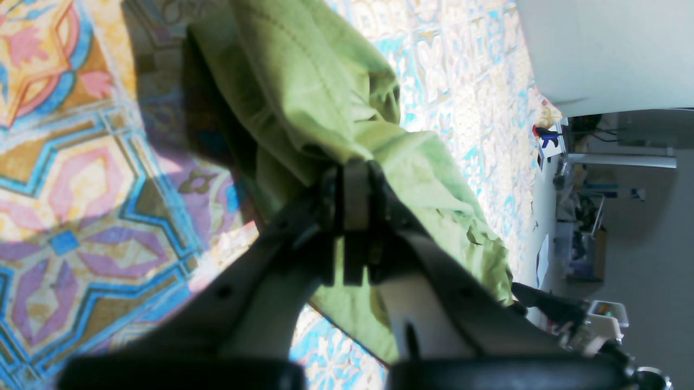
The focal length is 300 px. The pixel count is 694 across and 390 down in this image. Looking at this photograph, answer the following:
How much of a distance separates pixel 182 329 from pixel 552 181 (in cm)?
131.8

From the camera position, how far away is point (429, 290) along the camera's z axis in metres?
0.067

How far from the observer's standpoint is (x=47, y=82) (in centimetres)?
11.2

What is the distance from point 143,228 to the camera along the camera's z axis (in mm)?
138

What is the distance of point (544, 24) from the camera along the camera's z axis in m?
0.623

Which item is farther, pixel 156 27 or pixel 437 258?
pixel 156 27

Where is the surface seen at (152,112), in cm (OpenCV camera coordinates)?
(-9.5, -4.1, 13.9)

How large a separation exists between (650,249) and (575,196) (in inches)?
30.37

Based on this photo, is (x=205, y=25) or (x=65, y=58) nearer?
(x=65, y=58)

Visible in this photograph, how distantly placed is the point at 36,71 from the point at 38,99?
0.011 m

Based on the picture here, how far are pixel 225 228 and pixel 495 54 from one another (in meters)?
0.562

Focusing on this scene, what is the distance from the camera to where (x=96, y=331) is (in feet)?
0.414

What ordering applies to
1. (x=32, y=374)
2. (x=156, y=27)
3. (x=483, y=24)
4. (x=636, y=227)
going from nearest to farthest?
1. (x=32, y=374)
2. (x=156, y=27)
3. (x=483, y=24)
4. (x=636, y=227)

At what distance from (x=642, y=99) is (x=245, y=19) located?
1018 mm

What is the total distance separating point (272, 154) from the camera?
0.140 meters

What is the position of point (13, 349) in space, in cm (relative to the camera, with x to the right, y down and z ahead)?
(-12.8, 5.7, 10.8)

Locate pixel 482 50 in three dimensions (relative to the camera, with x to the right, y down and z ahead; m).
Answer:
(0.212, -0.242, 0.479)

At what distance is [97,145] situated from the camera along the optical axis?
0.409 feet

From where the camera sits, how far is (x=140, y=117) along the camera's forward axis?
13.6 cm

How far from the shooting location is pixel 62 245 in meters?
0.117

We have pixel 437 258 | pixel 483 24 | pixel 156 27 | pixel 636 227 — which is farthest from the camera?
pixel 636 227

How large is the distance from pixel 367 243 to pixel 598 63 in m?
0.875

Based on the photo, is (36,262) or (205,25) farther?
(205,25)
